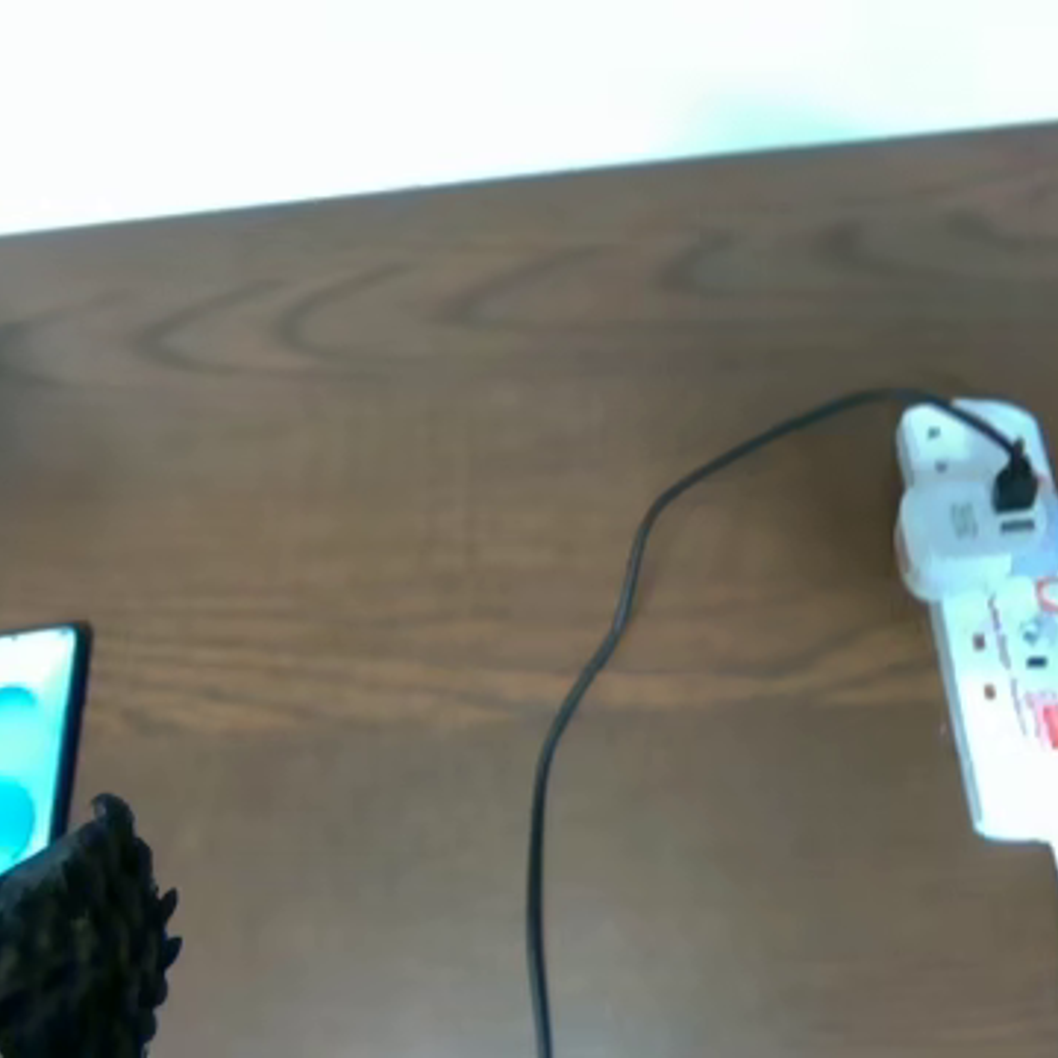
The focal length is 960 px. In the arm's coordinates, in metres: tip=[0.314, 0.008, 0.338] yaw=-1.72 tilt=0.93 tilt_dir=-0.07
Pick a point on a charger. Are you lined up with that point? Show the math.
Charger: at (589, 677)
Going straight down, the gripper lands at: (696, 1002)
Gap right in the image ≈ -0.045 m
Gap up in the image ≈ 0.141 m
Image right, in the arm's axes = (cos(yaw), sin(yaw)) = (cos(-1.72), sin(-1.72)) = (-0.149, -0.989)
Image up, in the arm's axes = (-sin(yaw), cos(yaw)) = (0.989, -0.149)
Move = gap right * image right + gap up * image up = -0.045 * (-0.149, -0.989) + 0.141 * (0.989, -0.149) = (0.146, 0.023) m
Goal = tip + move = (0.314, 0.008) + (0.146, 0.023) = (0.460, 0.031) m
Length of the move = sqrt(0.146^2 + 0.023^2) = 0.148 m
Lined up (within 0.02 m)? 0.148 >= 0.02, so no
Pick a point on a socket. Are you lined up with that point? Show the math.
Socket: at (1006, 636)
Going straight down, the gripper lands at: (696, 1002)
Gap right in the image ≈ 0.144 m
Gap up in the image ≈ 0.144 m
Image right, in the arm's axes = (cos(yaw), sin(yaw)) = (cos(-1.72), sin(-1.72)) = (-0.149, -0.989)
Image up, in the arm's axes = (-sin(yaw), cos(yaw)) = (0.989, -0.149)
Move = gap right * image right + gap up * image up = 0.144 * (-0.149, -0.989) + 0.144 * (0.989, -0.149) = (0.121, -0.164) m
Goal = tip + move = (0.314, 0.008) + (0.121, -0.164) = (0.435, -0.156) m
Length of the move = sqrt(0.121^2 + (-0.164)^2) = 0.204 m
Lined up (within 0.02 m)? 0.204 >= 0.02, so no
